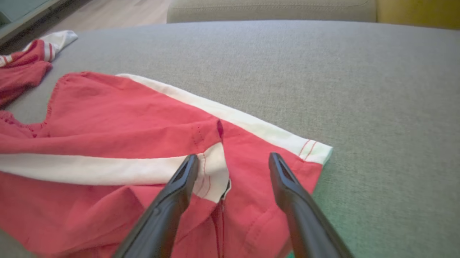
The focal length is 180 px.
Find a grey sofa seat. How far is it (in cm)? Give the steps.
Pixel: (187, 10)
Opposite edges: (168, 11), (376, 11)
Size in the image = 376 - 168 = 208 px
Actual size: about 52.8 cm
Distance from the camera = focal length * actual size / size in the image = 180 * 52.8 / 208 = 45.7 cm
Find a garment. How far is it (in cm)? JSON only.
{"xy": [90, 162], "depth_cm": 13.4}
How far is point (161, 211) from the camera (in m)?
0.072
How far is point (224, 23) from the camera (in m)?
0.280
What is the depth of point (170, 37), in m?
0.277
